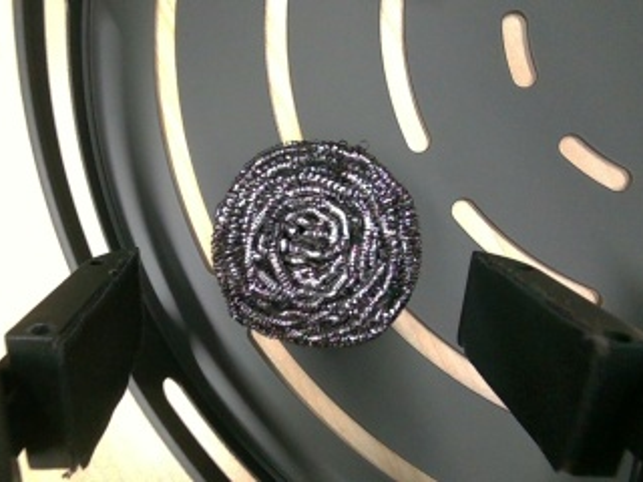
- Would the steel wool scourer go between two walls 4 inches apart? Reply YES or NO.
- YES
